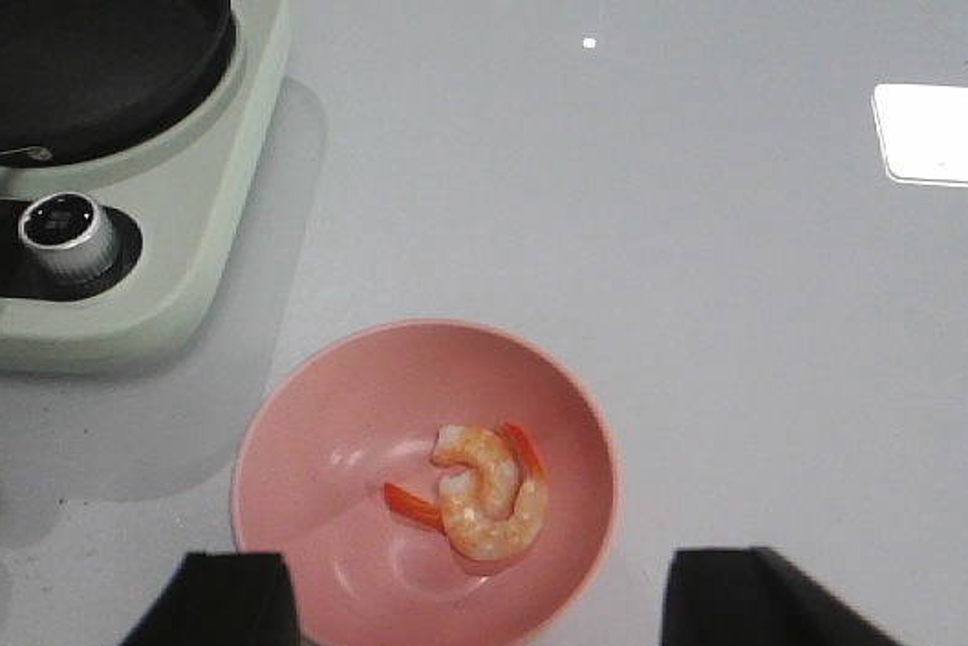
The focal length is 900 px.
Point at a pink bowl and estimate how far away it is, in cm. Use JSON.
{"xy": [385, 595], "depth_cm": 34.0}
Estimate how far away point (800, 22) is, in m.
0.536
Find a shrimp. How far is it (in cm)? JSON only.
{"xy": [484, 537], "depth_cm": 34.5}
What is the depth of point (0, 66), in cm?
43.9
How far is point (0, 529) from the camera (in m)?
0.369
